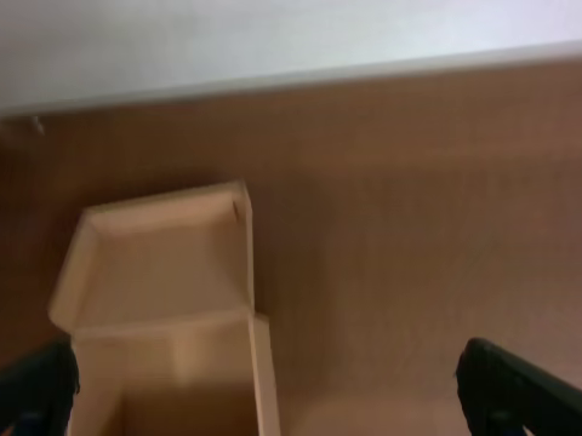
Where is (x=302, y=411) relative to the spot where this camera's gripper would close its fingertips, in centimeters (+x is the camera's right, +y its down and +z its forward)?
(1.8, 18.4, 34.7)

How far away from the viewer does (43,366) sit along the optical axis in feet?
0.26

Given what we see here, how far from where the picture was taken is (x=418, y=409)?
1.412ft

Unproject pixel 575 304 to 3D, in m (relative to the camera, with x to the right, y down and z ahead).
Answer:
(0.315, 0.096, 0.449)

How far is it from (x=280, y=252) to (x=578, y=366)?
347mm

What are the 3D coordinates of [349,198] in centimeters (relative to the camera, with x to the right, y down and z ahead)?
(7.5, -2.6, 51.5)

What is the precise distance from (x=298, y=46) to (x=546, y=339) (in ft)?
1.50

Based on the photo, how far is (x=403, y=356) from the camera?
17.66 inches

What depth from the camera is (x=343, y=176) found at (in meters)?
0.53

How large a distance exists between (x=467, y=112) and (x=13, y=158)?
2.233 ft

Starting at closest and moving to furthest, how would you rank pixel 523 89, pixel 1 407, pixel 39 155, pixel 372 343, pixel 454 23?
pixel 1 407 < pixel 372 343 < pixel 454 23 < pixel 523 89 < pixel 39 155

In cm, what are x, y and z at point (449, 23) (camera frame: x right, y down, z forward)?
(19.4, -23.9, 49.1)

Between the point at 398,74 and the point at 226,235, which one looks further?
the point at 398,74

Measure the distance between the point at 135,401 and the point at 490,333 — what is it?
0.42 meters

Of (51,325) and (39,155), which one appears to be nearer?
(51,325)

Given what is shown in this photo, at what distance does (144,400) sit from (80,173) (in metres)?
0.34

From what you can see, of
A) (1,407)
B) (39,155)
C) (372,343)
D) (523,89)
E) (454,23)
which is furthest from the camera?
(39,155)

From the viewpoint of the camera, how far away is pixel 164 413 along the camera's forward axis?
0.46 m

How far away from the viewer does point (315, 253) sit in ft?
1.63

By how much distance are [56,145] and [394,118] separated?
0.51 m

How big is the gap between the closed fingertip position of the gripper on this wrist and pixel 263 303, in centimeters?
39.7

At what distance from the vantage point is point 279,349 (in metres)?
0.47

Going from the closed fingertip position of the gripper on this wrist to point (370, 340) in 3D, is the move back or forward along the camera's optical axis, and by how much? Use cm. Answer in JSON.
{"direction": "forward", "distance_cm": 36.3}

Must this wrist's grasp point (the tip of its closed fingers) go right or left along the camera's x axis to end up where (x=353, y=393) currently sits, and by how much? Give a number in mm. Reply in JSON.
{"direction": "right", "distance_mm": 75}

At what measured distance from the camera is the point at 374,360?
45.1 centimetres

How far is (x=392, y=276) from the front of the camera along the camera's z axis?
47.8cm
